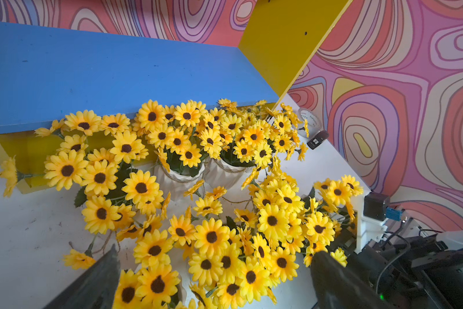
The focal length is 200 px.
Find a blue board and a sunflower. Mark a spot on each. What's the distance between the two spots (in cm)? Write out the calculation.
Blue board: pixel (59, 71), depth ~ 27.8 cm
Sunflower: pixel (84, 121), depth ~ 22.1 cm
Offset across the image ~ 10.5 cm
Depth offset = 27.8 - 22.1 = 5.7 cm
Distance = sqrt(offset across the image**2 + depth offset**2) = sqrt(10.5**2 + 5.7**2) = 11.9 cm
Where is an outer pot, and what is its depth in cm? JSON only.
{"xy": [175, 183], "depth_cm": 33.2}
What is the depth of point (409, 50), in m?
0.560
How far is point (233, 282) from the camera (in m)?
0.203
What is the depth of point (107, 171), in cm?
21.7
